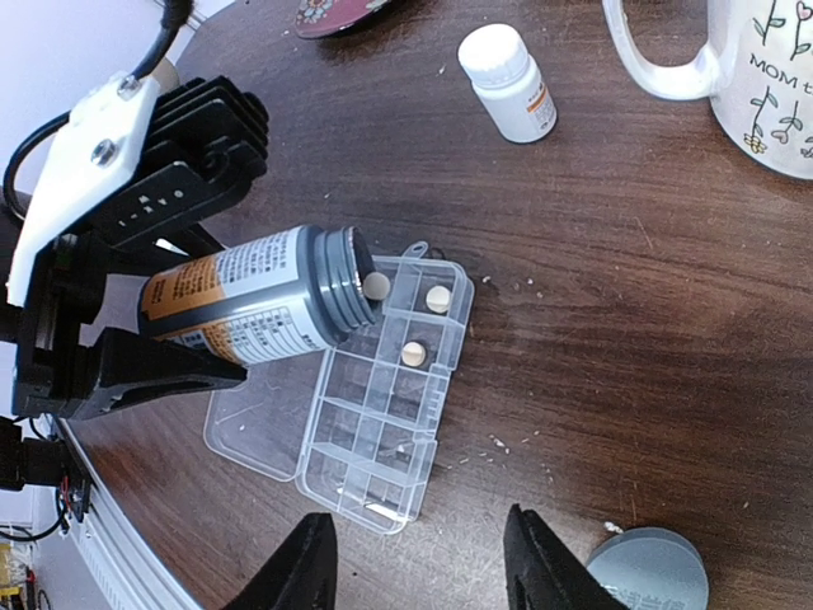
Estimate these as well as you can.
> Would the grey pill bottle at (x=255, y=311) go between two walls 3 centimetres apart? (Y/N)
N
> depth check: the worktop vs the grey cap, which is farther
worktop
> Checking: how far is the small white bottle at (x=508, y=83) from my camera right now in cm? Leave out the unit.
17.1
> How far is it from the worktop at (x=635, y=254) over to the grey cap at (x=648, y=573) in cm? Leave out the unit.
12.8
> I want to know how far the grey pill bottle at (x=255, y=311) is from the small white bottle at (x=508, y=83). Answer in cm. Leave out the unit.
14.3
